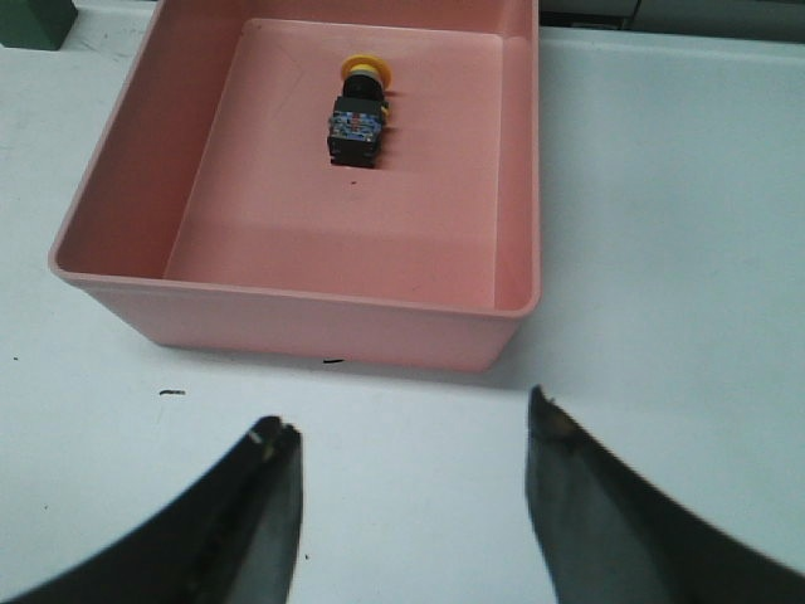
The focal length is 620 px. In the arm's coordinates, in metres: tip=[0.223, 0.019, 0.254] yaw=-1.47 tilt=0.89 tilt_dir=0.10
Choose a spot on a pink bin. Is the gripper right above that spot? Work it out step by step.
Pink bin: pixel (216, 229)
Going straight down, the gripper lands at: (419, 583)
Gap right in the image ≈ -0.131 m
Gap up in the image ≈ 0.219 m
Image right, in the arm's axes = (cos(yaw), sin(yaw)) = (cos(-1.47), sin(-1.47)) = (0.101, -0.995)
Image up, in the arm's axes = (-sin(yaw), cos(yaw)) = (0.995, 0.101)
Move = gap right × image right + gap up × image up = -0.131 × (0.101, -0.995) + 0.219 × (0.995, 0.101) = (0.205, 0.152) m
Target = tip + move = (0.223, 0.019) + (0.205, 0.152) = (0.428, 0.171) m
Length of the move = √(0.205² + 0.152²) = 0.255 m
Lined up (within 0.02 m)? 0.255 ≥ 0.02, so no
